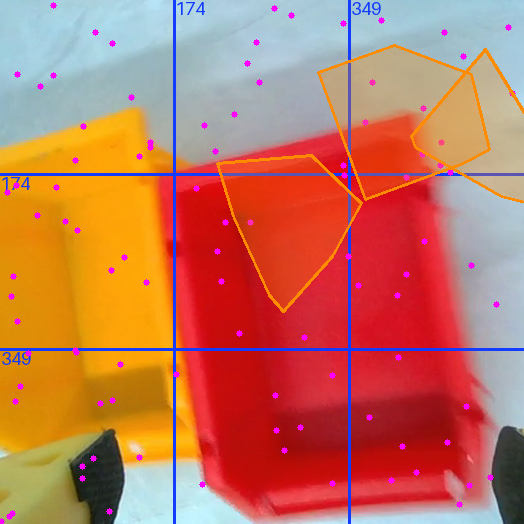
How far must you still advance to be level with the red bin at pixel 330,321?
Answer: 17.0 centimeters
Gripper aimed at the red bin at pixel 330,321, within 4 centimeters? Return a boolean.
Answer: False
